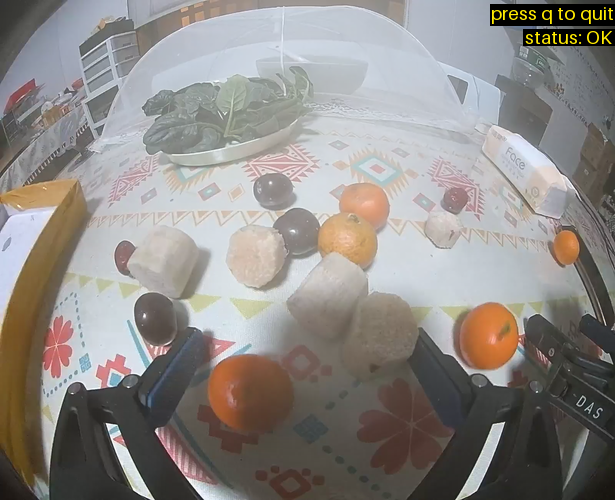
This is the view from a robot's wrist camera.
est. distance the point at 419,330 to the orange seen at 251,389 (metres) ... 0.08
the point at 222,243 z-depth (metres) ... 0.15
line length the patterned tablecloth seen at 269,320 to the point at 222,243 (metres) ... 0.06
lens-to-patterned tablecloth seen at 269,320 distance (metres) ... 0.12
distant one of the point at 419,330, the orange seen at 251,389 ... point at 419,330
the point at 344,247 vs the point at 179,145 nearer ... point at 344,247
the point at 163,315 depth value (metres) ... 0.10
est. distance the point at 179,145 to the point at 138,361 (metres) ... 0.19
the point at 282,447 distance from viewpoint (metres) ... 0.08
